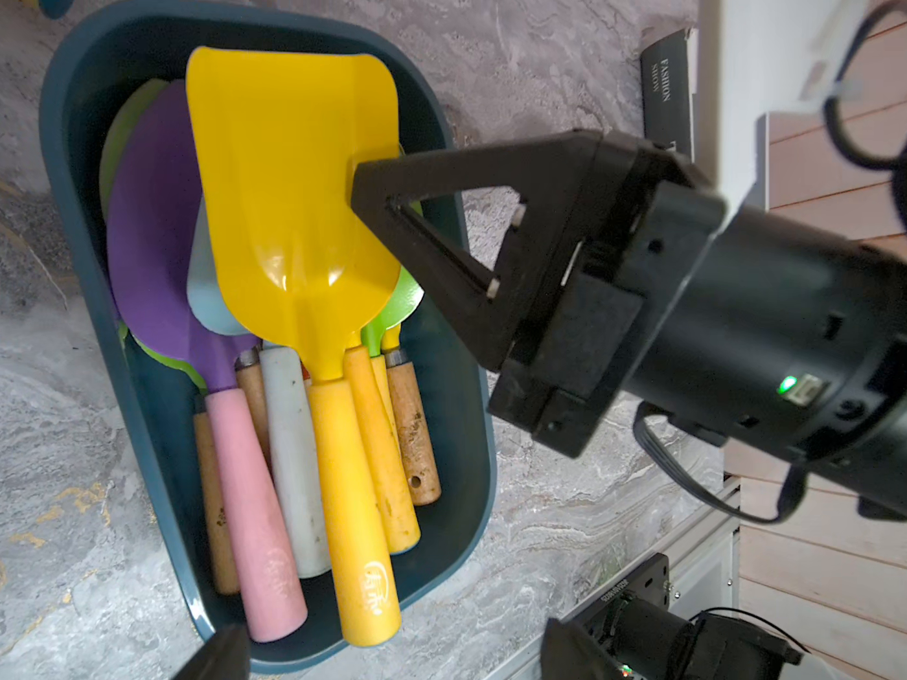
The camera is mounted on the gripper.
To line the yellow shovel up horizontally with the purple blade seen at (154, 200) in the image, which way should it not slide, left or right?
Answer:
Right
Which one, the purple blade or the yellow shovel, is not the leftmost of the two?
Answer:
The yellow shovel
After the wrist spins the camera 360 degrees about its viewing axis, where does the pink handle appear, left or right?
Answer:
Left
